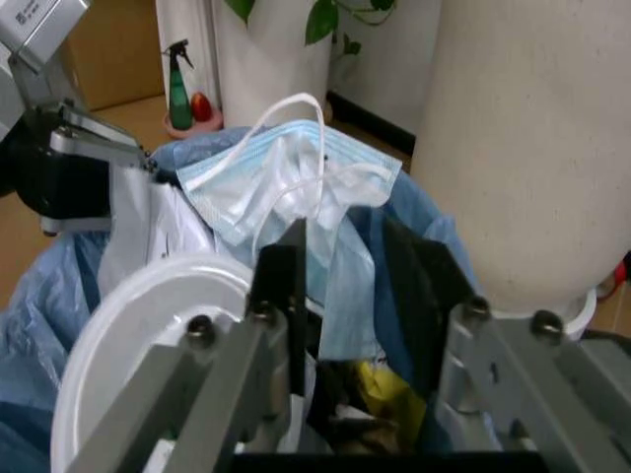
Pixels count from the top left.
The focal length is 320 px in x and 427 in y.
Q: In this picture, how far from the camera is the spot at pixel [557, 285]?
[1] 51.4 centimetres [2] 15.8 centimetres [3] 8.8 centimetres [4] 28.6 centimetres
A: [1]
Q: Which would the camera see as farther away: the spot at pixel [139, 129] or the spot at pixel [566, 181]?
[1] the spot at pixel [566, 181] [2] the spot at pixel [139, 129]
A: [2]
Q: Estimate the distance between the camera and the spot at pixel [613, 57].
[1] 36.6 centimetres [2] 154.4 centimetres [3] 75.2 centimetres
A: [1]
